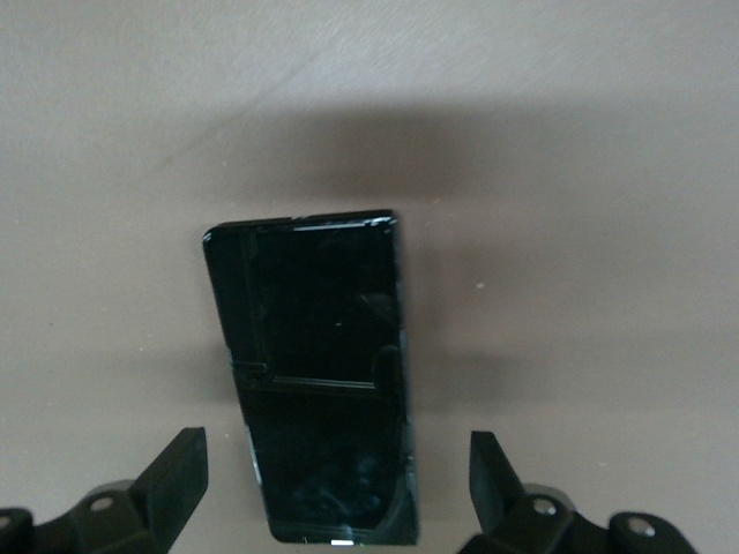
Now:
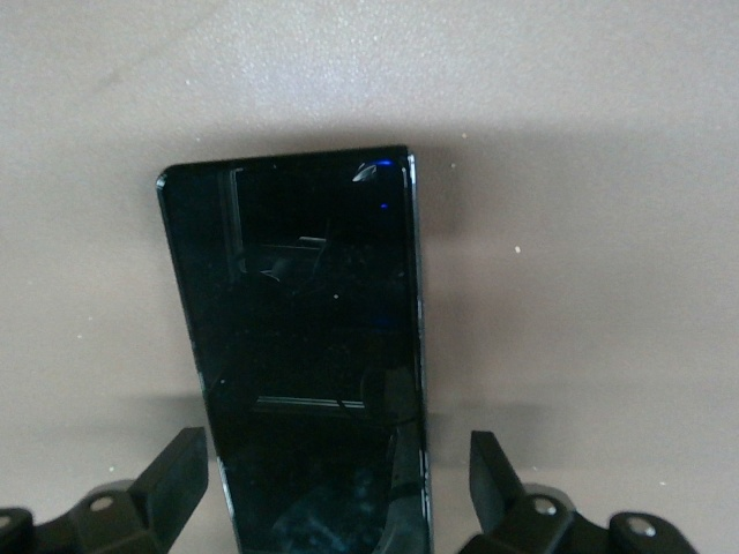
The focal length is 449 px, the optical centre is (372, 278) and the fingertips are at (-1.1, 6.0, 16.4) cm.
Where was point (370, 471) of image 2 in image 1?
[369, 453]
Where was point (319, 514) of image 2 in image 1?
[328, 485]
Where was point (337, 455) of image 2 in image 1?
[343, 438]
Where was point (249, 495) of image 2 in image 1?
[273, 470]
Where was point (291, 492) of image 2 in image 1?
[306, 468]
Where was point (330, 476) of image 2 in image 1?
[337, 456]
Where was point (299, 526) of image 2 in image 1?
[313, 495]
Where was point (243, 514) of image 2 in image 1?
[268, 483]
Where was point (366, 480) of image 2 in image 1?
[366, 460]
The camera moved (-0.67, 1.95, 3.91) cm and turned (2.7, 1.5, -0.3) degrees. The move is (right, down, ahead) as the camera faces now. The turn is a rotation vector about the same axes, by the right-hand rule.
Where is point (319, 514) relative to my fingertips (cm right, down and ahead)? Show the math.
In image 1: (328, 485)
Lens distortion: small
Without the rotation = (328, 485) rotated by (-2.7, -1.5, 0.3) degrees = (314, 512)
Parallax in x = 314 - 319 = -5 px, too small to triangulate
Depth ≈ 15.5 cm
Right of the camera = (x - centre x) * depth / focal length = (319 - 372) * 15.5 / 449 = -1.8 cm
Down from the camera = (y - centre y) * depth / focal length = (514 - 278) * 15.5 / 449 = 8.1 cm
From the fingertips = (right, down, depth) - fingertips = (-1.8, 8.1, 15.5) - (-1.1, 6.0, 16.4) = (-0.7, 2.1, -0.9) cm
Between the fingers? no
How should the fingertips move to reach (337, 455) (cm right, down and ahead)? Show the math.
In image 1: (343, 438)
Lens distortion: small, but the shift is too small to rely on once the turn is undone
Depth ≈ 14.7 cm
Right of the camera = (x - centre x) * depth / focal length = (337 - 372) * 14.7 / 449 = -1.1 cm
Down from the camera = (y - centre y) * depth / focal length = (455 - 278) * 14.7 / 449 = 5.8 cm
From the fingertips = (right, down, depth) - fingertips = (-1.1, 5.8, 14.7) - (-1.1, 6.0, 16.4) = (0.0, -0.2, -1.7) cm
Between the fingers? yes
